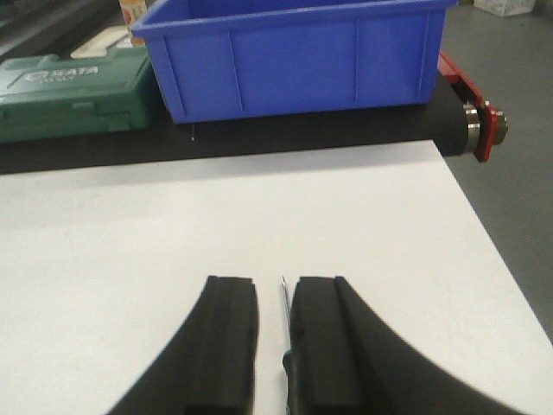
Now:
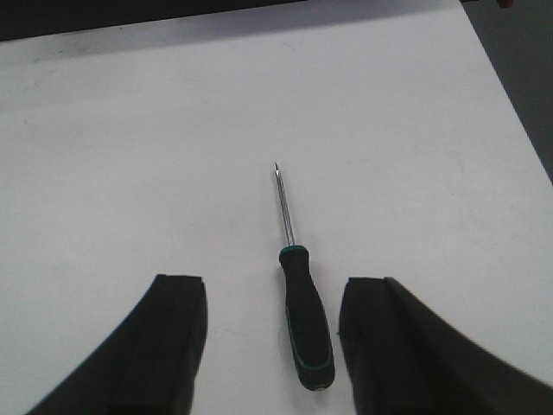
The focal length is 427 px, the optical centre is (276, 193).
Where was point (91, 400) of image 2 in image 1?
on the gripper
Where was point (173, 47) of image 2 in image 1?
[201, 181]
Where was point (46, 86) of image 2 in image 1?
[90, 206]
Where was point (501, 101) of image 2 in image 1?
[480, 235]
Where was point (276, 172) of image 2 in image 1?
[285, 285]
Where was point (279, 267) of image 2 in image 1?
[284, 372]
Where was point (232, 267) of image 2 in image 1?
hidden
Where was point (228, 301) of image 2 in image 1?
hidden
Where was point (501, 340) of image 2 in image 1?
out of view
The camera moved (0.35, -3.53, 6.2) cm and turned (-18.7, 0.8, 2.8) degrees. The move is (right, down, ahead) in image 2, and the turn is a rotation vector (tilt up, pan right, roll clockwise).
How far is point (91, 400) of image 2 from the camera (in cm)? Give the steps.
Same point in image 1: it moves with the camera, so can't triangulate
Depth by eye: about 6.9 cm
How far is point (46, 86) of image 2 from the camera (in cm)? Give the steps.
Same point in image 1: (90, 206)
Lens distortion: small
Corrected for the turn = (90, 206) rotated by (18.7, -0.8, -2.8) degrees = (72, 72)
Disparity in x = 72 - 46 = 26 px
Pixels from centre = 72 - 276 = -204 px
Depth = (focal length * move right - pixels from centre * move ahead) / disparity = (427 * 0.35 - (-204) * 6.2) / 26 = (149.45 - (-1264.8)) / 26 = 1414.25 / 26 = 54.4 cm
